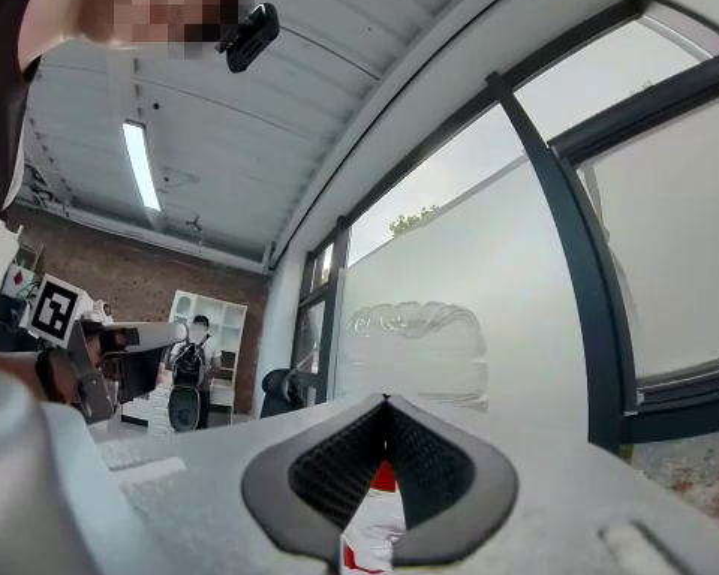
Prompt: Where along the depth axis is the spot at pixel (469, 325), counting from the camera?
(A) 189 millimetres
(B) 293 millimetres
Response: B

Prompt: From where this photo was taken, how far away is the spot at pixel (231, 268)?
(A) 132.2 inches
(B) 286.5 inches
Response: A

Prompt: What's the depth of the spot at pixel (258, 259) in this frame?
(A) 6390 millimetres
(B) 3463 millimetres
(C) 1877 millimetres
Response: B

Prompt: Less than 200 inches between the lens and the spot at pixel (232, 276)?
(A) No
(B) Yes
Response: B

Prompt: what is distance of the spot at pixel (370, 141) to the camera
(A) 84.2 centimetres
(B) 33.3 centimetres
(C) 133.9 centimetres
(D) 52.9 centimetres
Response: C

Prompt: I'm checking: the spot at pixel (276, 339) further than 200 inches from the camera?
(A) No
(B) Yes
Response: A

